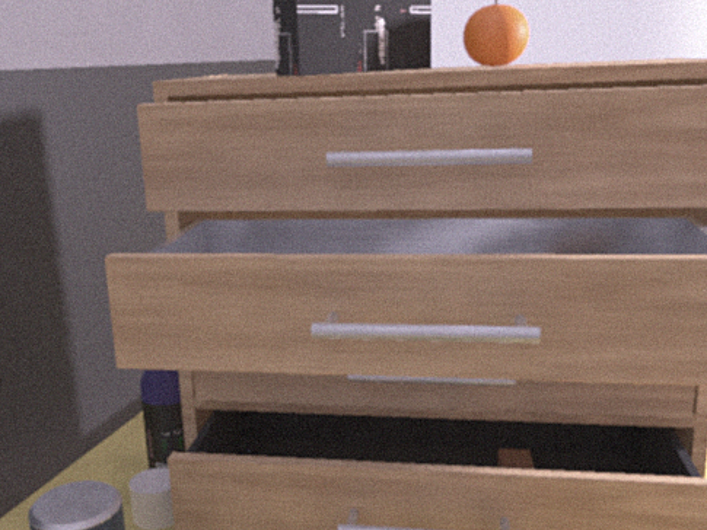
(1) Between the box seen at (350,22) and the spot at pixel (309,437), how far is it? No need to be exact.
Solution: 471mm.
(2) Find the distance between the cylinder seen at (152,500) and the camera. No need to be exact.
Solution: 771mm.
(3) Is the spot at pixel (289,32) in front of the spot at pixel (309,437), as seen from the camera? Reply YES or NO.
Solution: YES.
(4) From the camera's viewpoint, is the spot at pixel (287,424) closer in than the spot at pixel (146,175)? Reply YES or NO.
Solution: NO.
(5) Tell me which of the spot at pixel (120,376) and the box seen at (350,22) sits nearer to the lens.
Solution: The box seen at (350,22).
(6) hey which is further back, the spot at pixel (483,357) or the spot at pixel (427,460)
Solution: The spot at pixel (427,460).
